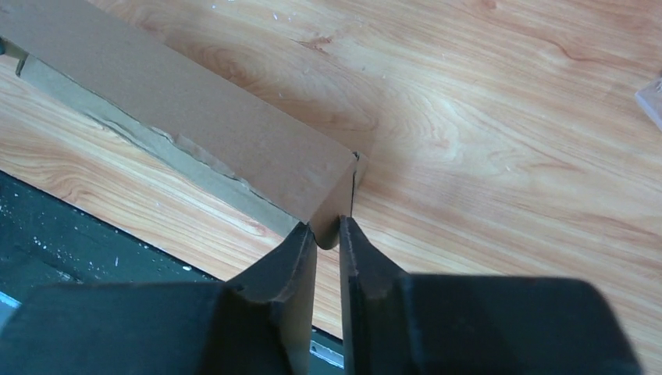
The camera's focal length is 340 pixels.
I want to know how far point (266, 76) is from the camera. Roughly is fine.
roughly 24 cm

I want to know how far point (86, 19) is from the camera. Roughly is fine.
roughly 16 cm

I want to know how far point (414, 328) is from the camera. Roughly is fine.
roughly 3 cm

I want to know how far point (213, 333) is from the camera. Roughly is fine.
roughly 3 cm

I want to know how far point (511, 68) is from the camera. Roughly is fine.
roughly 21 cm

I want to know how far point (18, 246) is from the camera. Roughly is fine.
roughly 32 cm

